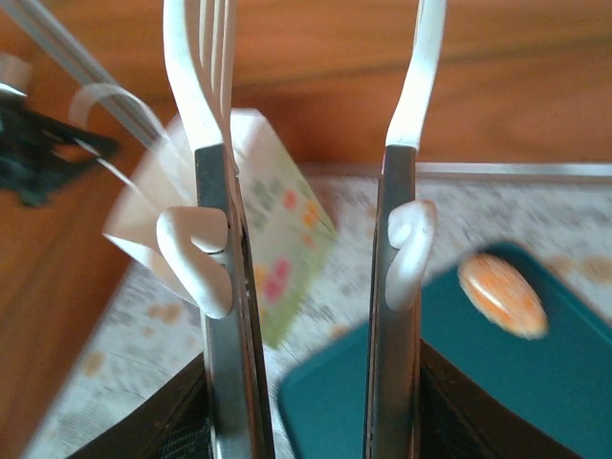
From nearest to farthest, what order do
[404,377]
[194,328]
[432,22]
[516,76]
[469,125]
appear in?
1. [404,377]
2. [432,22]
3. [516,76]
4. [469,125]
5. [194,328]

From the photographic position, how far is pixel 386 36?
462mm

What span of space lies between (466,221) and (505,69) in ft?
0.66

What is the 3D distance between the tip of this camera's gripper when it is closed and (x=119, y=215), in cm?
37.4

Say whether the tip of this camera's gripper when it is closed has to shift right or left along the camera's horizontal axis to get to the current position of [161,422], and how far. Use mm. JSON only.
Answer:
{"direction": "left", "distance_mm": 26}

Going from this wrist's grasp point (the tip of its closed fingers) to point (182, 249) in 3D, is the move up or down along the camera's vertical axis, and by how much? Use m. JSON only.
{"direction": "up", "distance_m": 0.029}

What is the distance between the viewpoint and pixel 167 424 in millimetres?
62

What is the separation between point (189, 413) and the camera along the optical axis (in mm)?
72

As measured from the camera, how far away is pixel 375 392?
0.08 meters

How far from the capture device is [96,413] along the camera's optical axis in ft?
1.99

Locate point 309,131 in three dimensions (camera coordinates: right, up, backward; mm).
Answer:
(3, 180, -659)

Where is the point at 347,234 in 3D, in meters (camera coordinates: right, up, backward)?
(0.064, -0.003, -0.598)

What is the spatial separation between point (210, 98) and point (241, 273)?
0.05m

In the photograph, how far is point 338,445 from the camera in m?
0.44

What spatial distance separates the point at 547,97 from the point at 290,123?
1.266 feet

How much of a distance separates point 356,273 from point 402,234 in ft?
1.59

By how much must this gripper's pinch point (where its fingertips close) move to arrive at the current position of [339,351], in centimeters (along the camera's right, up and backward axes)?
(4.2, -12.7, -40.5)

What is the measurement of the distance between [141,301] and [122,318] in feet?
0.15

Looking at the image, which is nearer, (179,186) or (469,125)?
(179,186)

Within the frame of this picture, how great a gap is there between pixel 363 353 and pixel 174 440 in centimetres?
45.1

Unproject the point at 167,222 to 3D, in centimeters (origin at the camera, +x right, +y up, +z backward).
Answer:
(-2.7, 0.2, -7.2)

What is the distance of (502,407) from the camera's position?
0.206ft

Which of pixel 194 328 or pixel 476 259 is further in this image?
pixel 194 328

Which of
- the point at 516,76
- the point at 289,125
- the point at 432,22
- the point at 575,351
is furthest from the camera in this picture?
the point at 289,125

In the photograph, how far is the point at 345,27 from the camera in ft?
1.54

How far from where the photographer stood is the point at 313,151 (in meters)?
0.70

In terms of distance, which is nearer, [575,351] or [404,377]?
[404,377]
